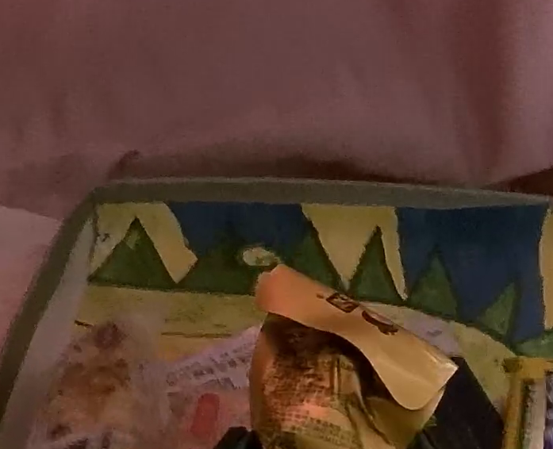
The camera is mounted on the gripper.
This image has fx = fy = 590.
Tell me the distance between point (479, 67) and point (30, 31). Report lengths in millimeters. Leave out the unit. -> 359
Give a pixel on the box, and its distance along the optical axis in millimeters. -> (27, 335), 232 millimeters
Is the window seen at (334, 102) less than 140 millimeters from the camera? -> no window in this image
